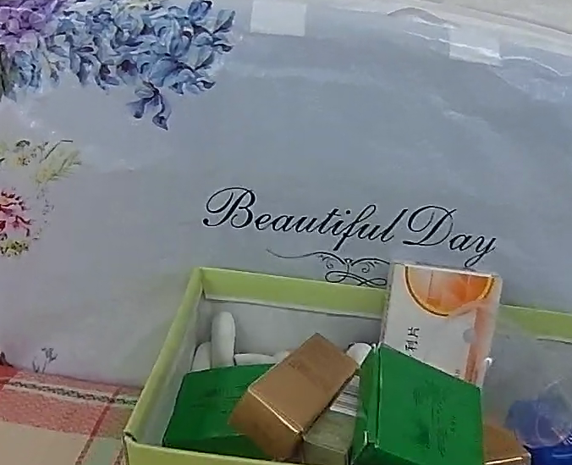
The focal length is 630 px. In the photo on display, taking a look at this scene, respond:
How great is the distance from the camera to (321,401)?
28.4 centimetres

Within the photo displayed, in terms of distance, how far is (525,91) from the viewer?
12.97 inches

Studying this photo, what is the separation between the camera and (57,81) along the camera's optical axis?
0.342m

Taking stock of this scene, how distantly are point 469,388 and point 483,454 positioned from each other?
0.038m

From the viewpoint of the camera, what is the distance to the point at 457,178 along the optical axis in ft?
1.150

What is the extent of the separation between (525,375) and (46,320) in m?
0.317

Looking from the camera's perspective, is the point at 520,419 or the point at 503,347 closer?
the point at 520,419

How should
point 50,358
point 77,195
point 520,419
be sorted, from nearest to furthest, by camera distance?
point 520,419, point 77,195, point 50,358

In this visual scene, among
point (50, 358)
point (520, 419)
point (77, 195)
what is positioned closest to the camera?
point (520, 419)

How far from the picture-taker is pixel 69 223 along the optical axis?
373 mm

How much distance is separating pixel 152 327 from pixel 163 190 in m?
0.096

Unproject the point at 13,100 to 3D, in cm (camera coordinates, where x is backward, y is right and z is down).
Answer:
(-34.5, -16.1, -8.3)

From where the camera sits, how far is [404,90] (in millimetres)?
335

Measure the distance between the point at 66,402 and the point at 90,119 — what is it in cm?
18.2

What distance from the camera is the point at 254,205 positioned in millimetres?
364

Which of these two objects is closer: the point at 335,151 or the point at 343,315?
the point at 335,151

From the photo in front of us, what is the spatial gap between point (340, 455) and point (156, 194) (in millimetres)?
187

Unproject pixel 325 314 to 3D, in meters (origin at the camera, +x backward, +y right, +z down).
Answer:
(-0.383, 0.024, 0.050)

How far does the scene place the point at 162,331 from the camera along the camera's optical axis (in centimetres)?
40.2

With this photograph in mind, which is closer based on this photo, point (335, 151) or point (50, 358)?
point (335, 151)

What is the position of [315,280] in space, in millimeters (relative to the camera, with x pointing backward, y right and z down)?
(-380, 18, 29)

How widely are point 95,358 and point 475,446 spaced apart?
266 millimetres

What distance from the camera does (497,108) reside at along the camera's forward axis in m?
0.335
